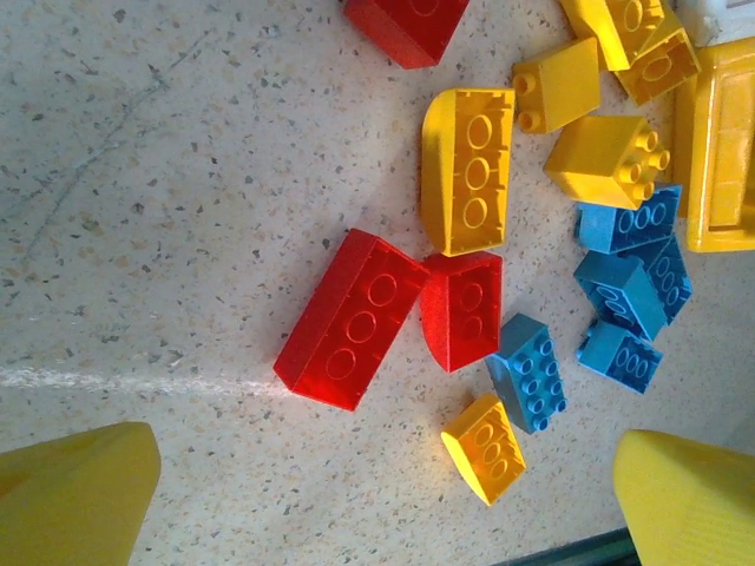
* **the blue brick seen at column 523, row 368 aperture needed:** 3.6 cm
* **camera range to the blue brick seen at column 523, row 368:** 23.9 cm
